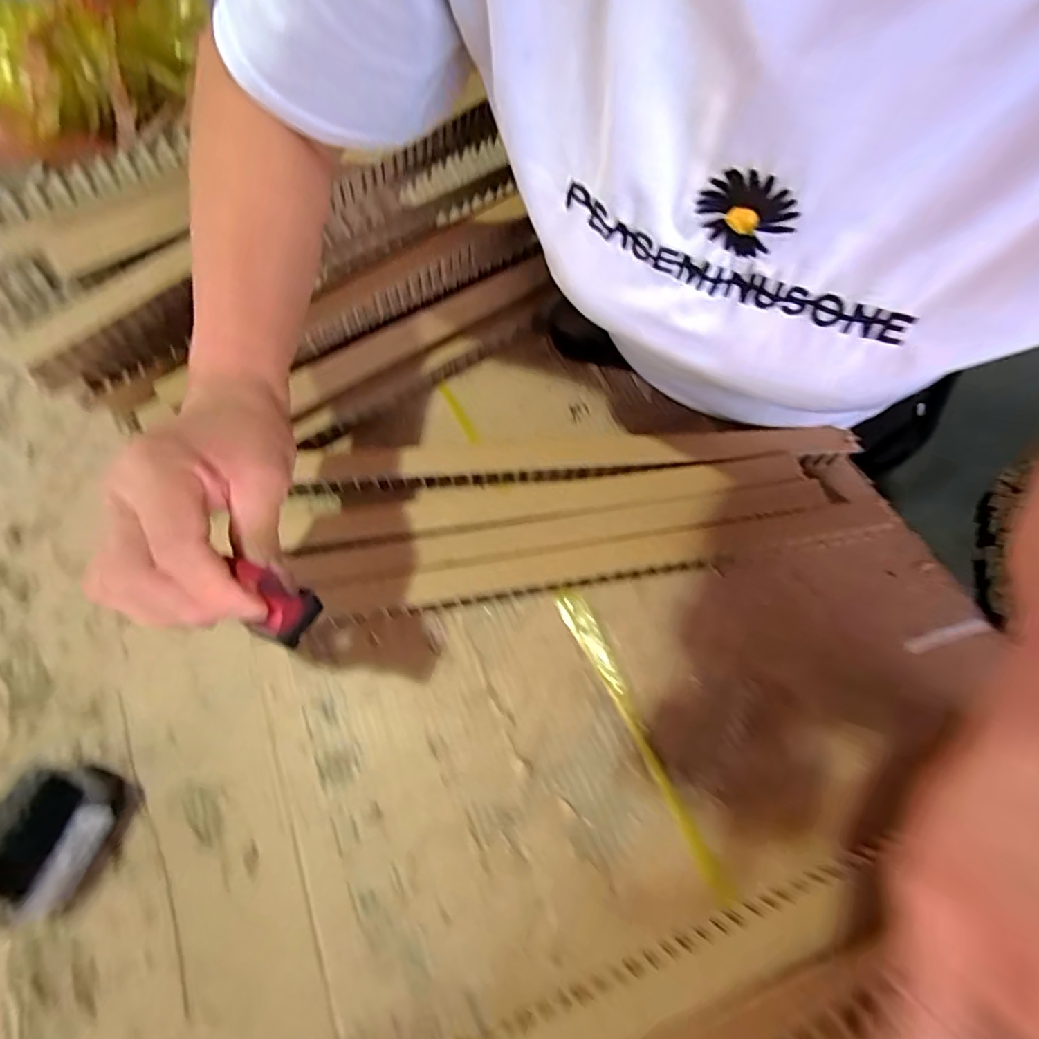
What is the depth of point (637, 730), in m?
0.354
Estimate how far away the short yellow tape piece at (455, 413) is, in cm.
45.9
